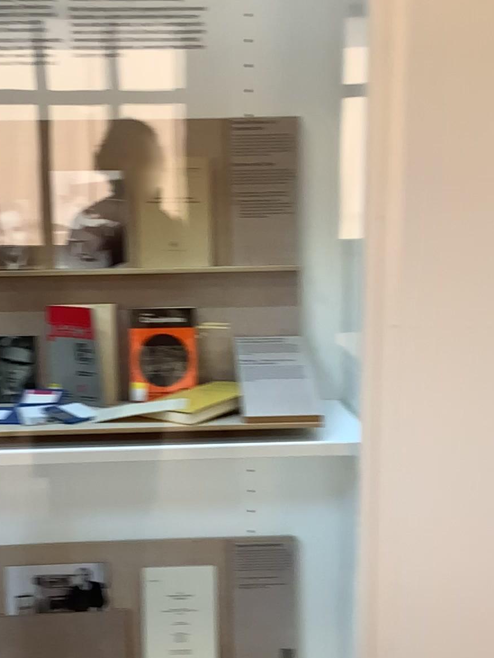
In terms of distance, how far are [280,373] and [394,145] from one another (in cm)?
57

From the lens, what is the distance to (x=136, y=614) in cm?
206

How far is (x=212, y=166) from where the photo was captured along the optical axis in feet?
6.31

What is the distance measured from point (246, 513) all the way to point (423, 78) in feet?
3.39

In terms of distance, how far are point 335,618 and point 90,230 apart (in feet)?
3.52

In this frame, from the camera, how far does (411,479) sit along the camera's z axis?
169 cm

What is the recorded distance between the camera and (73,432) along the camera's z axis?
168 cm

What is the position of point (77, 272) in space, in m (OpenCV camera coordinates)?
(-0.36, -0.12, 1.91)

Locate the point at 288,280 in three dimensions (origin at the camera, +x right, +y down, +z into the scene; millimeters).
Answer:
(91, -106, 1986)

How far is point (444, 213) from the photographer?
1.62m

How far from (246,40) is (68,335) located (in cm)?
73

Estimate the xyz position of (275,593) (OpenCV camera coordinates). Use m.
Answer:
(0.07, 0.62, 2.07)

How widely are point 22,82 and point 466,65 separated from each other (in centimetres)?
90

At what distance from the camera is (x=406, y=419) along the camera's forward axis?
65.9 inches

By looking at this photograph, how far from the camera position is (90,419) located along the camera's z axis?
5.61ft

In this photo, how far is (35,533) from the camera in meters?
2.03

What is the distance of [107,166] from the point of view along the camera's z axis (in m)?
1.91
